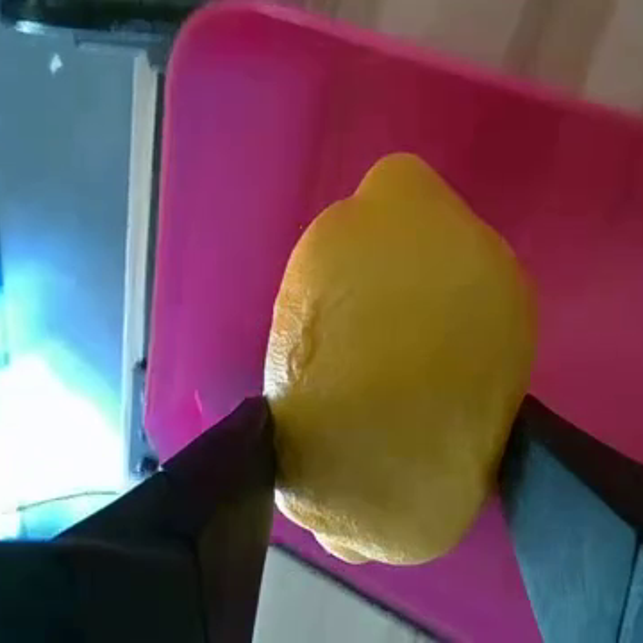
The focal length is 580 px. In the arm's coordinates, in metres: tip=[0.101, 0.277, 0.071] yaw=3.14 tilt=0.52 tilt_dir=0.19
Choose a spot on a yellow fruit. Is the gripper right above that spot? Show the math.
Yellow fruit: at (399, 347)
Where the gripper would land: (387, 427)
Offset right in the image ≈ 0.007 m
Offset up in the image ≈ 0.025 m
Image right, in the arm's axes = (cos(yaw), sin(yaw)) = (cos(3.14), sin(3.14)) = (-1.000, 0.002)
Image up, in the arm's axes = (-sin(yaw), cos(yaw)) = (-0.002, -1.000)
Move = offset right × image right + offset up × image up = 0.007 × (-1.000, 0.002) + 0.025 × (-0.002, -1.000) = (-0.007, -0.025) m
Target = tip + move = (0.101, 0.277) + (-0.007, -0.025) = (0.094, 0.252) m
Distance to move = √((-0.007)² + (-0.025)²) = 0.026 m
Lined up (within 0.02 m)? 0.026 ≥ 0.02, so no
